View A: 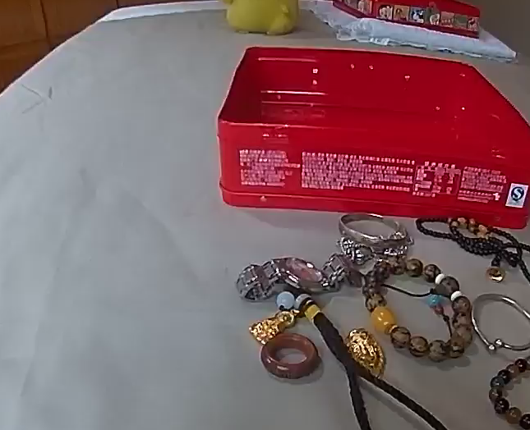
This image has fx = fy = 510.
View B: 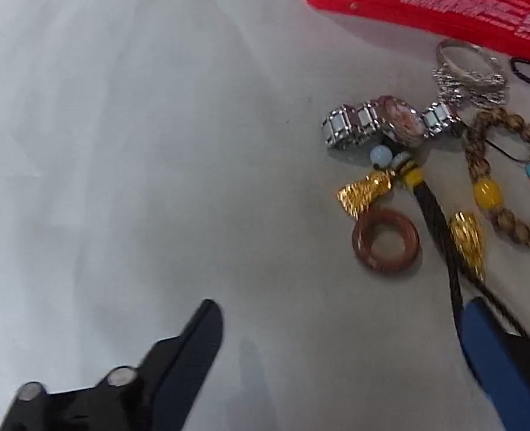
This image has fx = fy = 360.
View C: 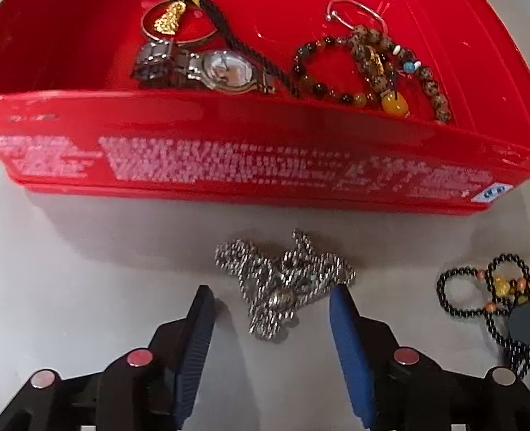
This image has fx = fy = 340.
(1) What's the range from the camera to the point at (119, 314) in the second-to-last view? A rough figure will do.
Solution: Maybe 13cm.
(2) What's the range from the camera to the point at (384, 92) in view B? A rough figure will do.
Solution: Depth: 16cm.
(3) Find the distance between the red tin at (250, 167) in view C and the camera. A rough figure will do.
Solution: It's roughly 11cm from the lens.
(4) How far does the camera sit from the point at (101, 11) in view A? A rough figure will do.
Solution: Estimated at 217cm.
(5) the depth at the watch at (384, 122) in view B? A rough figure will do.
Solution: 14cm, roughly.
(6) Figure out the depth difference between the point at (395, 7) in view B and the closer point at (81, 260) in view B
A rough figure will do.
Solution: 3cm farther.
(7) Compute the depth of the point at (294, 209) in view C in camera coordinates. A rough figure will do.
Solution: Roughly 15cm.
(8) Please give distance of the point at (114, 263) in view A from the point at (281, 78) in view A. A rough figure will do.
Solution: Best guess: 32cm.
